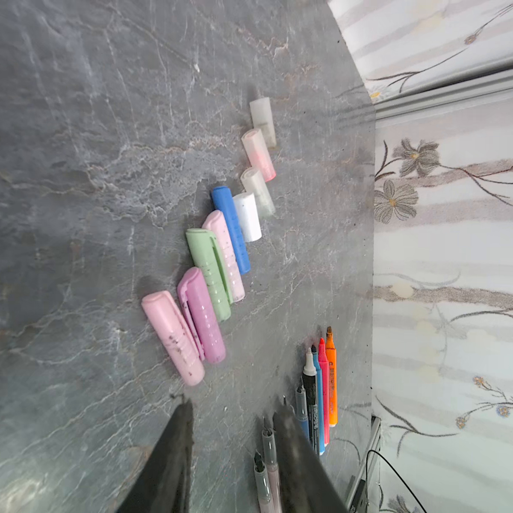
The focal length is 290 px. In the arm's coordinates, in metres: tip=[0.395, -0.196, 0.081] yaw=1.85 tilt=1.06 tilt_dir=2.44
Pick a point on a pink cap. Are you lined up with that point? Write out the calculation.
Pink cap: pixel (172, 343)
Where the gripper would land if it went straight down: (115, 374)
Offset right in the picture ≈ 0.024 m
Offset up in the picture ≈ 0.011 m
Picture right, in the arm's axes = (cos(yaw), sin(yaw)) = (cos(1.85), sin(1.85)) = (-0.276, 0.961)
Picture up, in the arm's axes = (-sin(yaw), cos(yaw)) = (-0.961, -0.276)
Move = offset right × picture right + offset up × picture up = 0.024 × (-0.276, 0.961) + 0.011 × (-0.961, -0.276) = (-0.017, 0.020) m
Target = tip + move = (0.395, -0.196) + (-0.017, 0.020) = (0.378, -0.176) m
Length of the move = √((-0.017)² + 0.020²) = 0.026 m
Lined up (within 0.02 m)? 0.026 ≥ 0.02, so no
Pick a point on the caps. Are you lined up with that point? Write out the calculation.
Caps: pixel (210, 276)
Where the gripper would land if it went straight down: (115, 374)
Offset right in the picture ≈ 0.052 m
Offset up in the picture ≈ 0.041 m
Picture right, in the arm's axes = (cos(yaw), sin(yaw)) = (cos(1.85), sin(1.85)) = (-0.276, 0.961)
Picture up, in the arm's axes = (-sin(yaw), cos(yaw)) = (-0.961, -0.276)
Move = offset right × picture right + offset up × picture up = 0.052 × (-0.276, 0.961) + 0.041 × (-0.961, -0.276) = (-0.054, 0.039) m
Target = tip + move = (0.395, -0.196) + (-0.054, 0.039) = (0.341, -0.157) m
Length of the move = √((-0.054)² + 0.039²) = 0.067 m
Lined up (within 0.02 m)? 0.067 ≥ 0.02, so no
